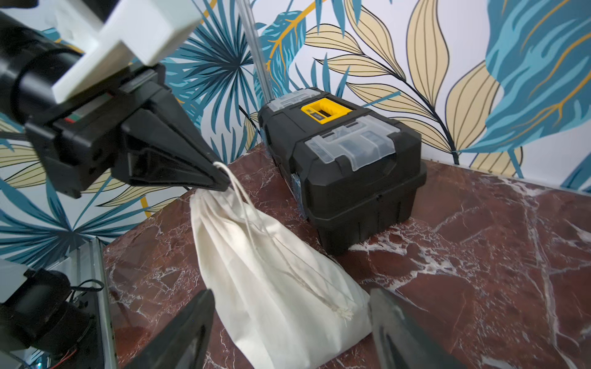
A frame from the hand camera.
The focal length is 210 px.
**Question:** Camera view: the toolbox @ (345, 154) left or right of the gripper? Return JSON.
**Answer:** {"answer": "right"}

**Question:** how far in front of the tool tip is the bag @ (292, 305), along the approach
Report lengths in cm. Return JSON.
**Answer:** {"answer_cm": 6.6}

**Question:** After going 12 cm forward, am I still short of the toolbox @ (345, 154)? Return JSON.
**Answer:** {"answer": true}

